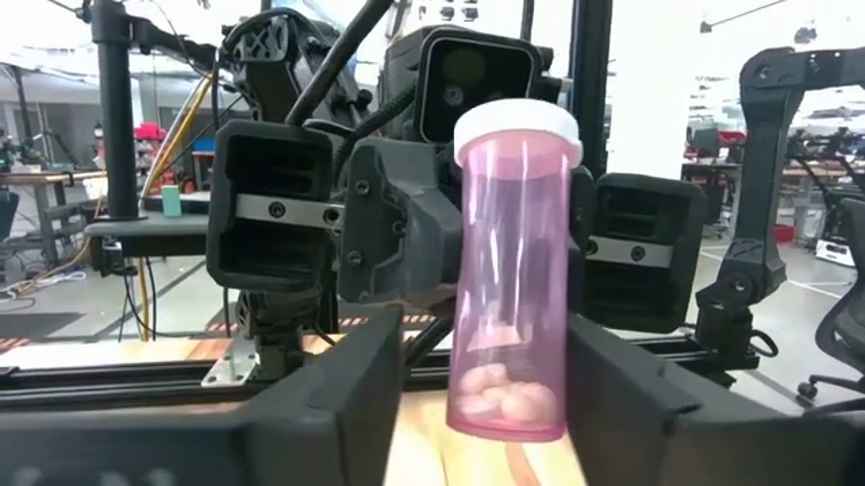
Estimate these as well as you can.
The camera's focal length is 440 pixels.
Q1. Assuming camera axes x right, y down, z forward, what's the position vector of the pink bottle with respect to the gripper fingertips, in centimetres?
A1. (0.7, -3.9, -2.0)

